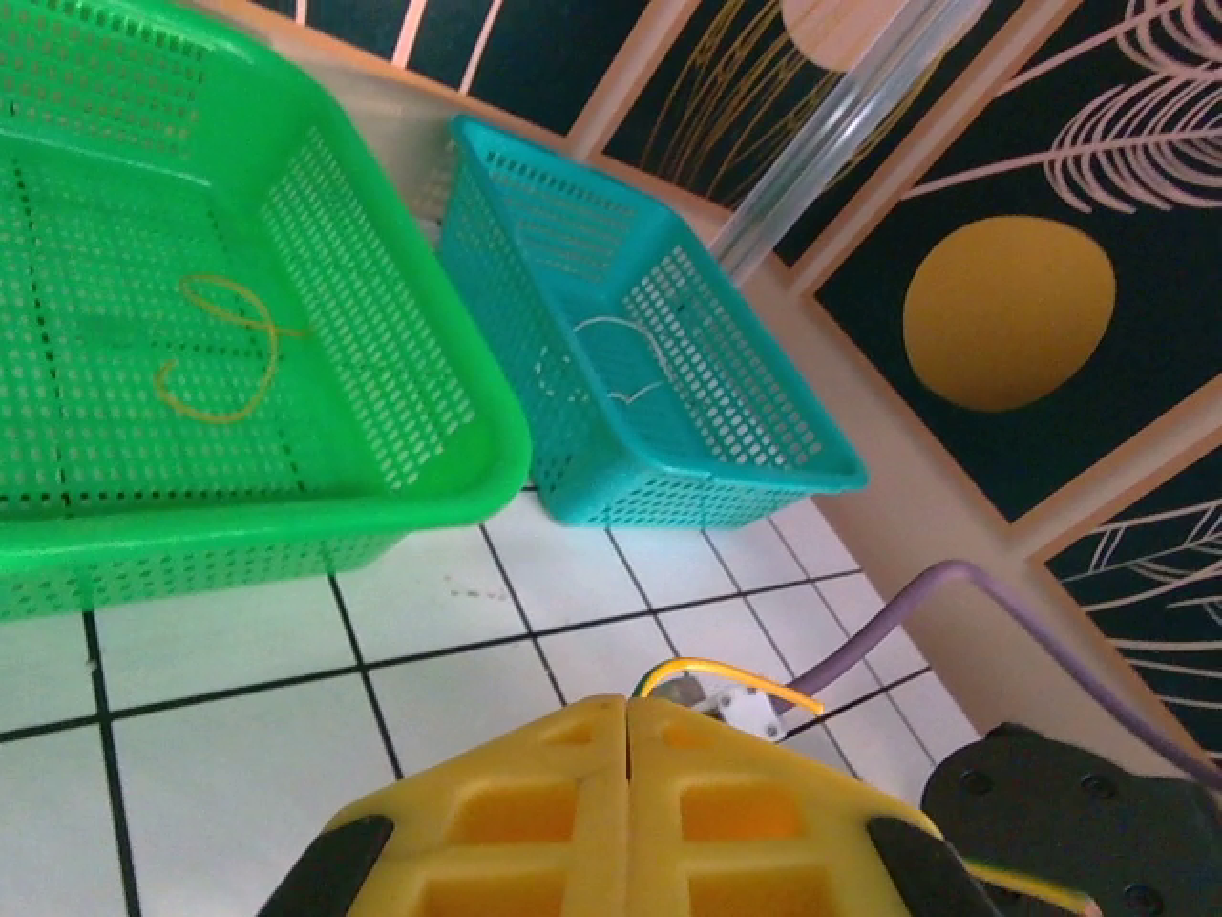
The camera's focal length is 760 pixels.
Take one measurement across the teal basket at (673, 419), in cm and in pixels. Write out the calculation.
Physical size ≈ 35.0 cm
Edges: (454, 135), (734, 527)
Size in the image = sqrt((734 - 454)^2 + (527 - 135)^2) = 482 px
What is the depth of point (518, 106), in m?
0.61
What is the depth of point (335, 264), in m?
0.44
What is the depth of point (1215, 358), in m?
0.57
